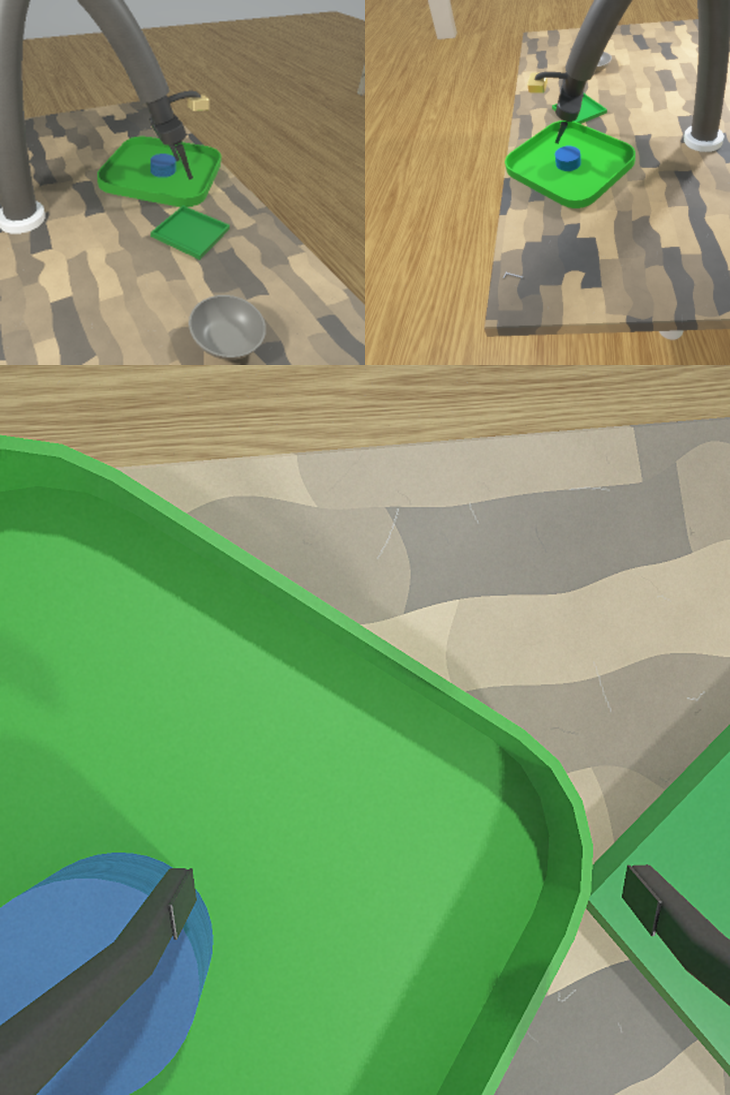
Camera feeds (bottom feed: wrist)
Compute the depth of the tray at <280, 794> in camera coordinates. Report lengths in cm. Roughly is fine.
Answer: Estimated at 17 centimetres.
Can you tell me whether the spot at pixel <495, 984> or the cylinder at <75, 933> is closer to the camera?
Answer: That would be the cylinder at <75, 933>.
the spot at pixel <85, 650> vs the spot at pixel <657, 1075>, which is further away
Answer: That would be the spot at pixel <657, 1075>.
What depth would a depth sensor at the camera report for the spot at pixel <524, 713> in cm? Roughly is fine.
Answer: The spot at pixel <524, 713> sits about 19 centimetres away.
